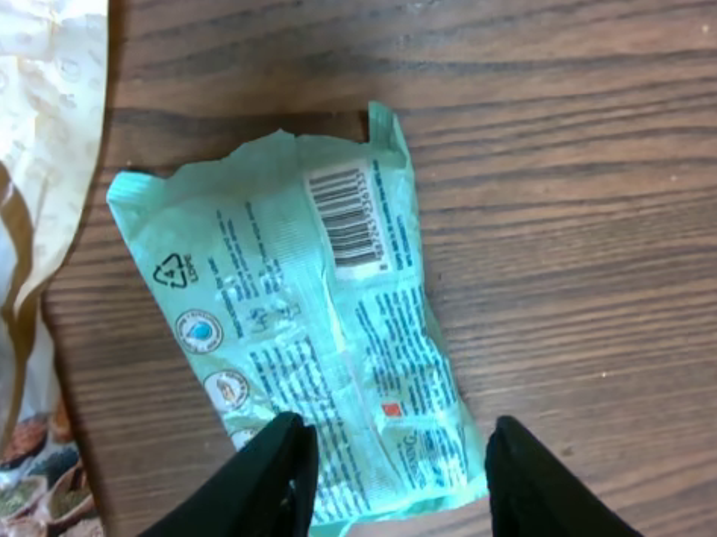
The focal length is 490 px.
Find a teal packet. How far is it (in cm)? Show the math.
Location: (270, 235)
Opposite edges: (191, 366), (426, 301)
Size in the image = √((426 − 191)² + (366 − 301)²) = 244 px
Physical size ≈ 6.6 cm
Depth = focal length × physical size ÷ size in the image = 490 × 6.6 ÷ 244 = 13.3 cm
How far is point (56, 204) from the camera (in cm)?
12.4
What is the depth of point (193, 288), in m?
0.125
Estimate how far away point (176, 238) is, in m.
0.122
